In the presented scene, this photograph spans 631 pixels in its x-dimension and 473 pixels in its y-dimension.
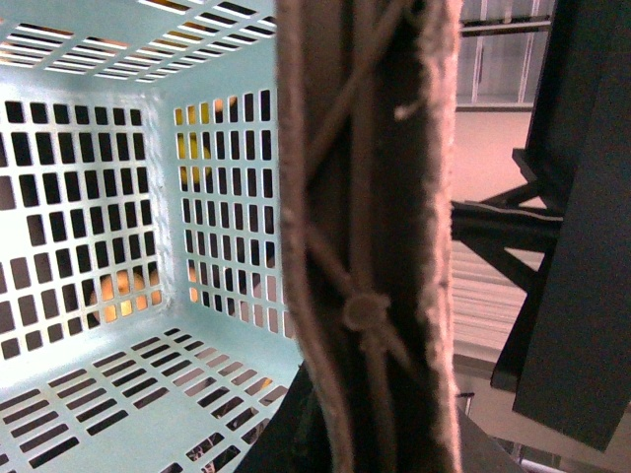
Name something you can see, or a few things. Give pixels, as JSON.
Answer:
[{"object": "brown handle", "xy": [370, 247]}]

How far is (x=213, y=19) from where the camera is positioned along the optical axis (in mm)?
194

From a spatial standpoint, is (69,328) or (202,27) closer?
(202,27)

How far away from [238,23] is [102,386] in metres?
0.253

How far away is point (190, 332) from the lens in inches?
13.55

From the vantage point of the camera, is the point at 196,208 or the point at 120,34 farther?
the point at 196,208

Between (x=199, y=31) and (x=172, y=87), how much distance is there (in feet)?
0.340

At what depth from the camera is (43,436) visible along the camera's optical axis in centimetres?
23.5

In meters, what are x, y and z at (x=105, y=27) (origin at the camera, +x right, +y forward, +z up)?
(-0.101, 0.188, 0.103)

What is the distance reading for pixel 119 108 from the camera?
0.297m

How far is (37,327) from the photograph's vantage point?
274 mm

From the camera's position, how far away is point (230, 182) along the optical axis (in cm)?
29.6

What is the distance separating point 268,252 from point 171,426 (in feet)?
0.474

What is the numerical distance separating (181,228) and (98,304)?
3.47 inches

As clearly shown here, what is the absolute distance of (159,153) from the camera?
32.1cm

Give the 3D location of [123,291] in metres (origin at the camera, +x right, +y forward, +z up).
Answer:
(-0.159, 0.326, -0.041)

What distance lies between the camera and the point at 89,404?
0.260 metres
